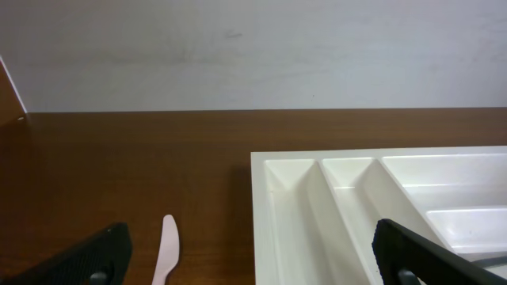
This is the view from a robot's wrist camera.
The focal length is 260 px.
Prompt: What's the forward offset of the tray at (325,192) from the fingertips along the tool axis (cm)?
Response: 18.5 cm

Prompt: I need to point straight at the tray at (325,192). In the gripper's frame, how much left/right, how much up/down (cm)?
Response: 8.7 cm to the right; 12.1 cm down

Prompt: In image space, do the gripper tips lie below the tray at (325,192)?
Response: yes

